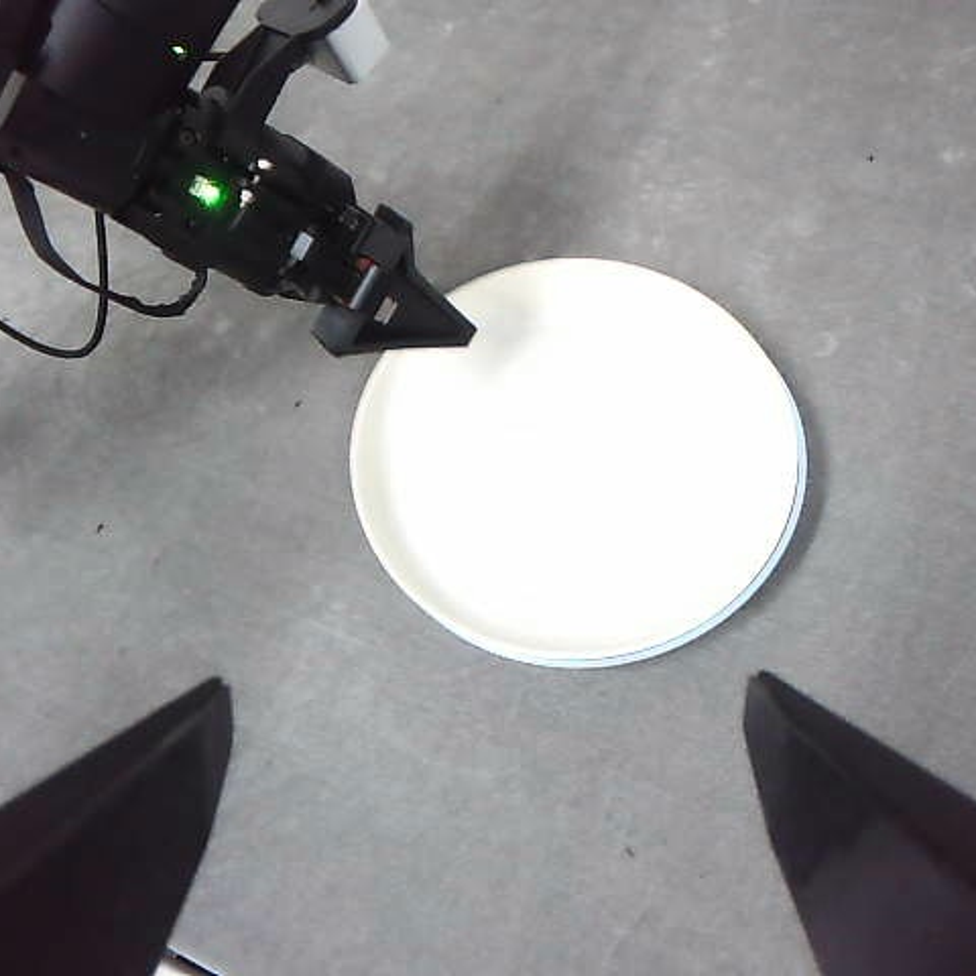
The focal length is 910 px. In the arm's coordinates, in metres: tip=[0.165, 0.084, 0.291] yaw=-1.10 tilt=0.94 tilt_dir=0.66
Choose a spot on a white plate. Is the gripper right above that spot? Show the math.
White plate: pixel (582, 478)
Spot straight below the gripper: (661, 929)
Offset right in the image: about -0.018 m
Offset up in the image: about 0.194 m
Image right, in the arm's axes = (cos(yaw), sin(yaw)) = (cos(-1.10), sin(-1.10)) = (0.454, -0.891)
Image up, in the arm's axes = (-sin(yaw), cos(yaw)) = (0.891, 0.454)
Move = offset right * image right + offset up * image up = -0.018 * (0.454, -0.891) + 0.194 * (0.891, 0.454) = (0.165, 0.104) m
Target = tip + move = (0.165, 0.084) + (0.165, 0.104) = (0.330, 0.188) m
Length of the move = sqrt(0.165^2 + 0.104^2) = 0.195 m
Lined up (within 0.02 m)? 0.195 >= 0.02, so no
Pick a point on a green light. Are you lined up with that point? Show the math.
Green light: pixel (202, 192)
Spot straight below the gripper: (661, 929)
Offset right in the image: about -0.132 m
Offset up in the image: about 0.230 m
Image right, in the arm's axes = (cos(yaw), sin(yaw)) = (cos(-1.10), sin(-1.10)) = (0.454, -0.891)
Image up, in the arm's axes = (-sin(yaw), cos(yaw)) = (0.891, 0.454)
Move = offset right * image right + offset up * image up = -0.132 * (0.454, -0.891) + 0.230 * (0.891, 0.454) = (0.145, 0.222) m
Target = tip + move = (0.165, 0.084) + (0.145, 0.222) = (0.310, 0.306) m
Length of the move = sqrt(0.145^2 + 0.222^2) = 0.265 m
Lined up (within 0.02 m)? 0.265 >= 0.02, so no
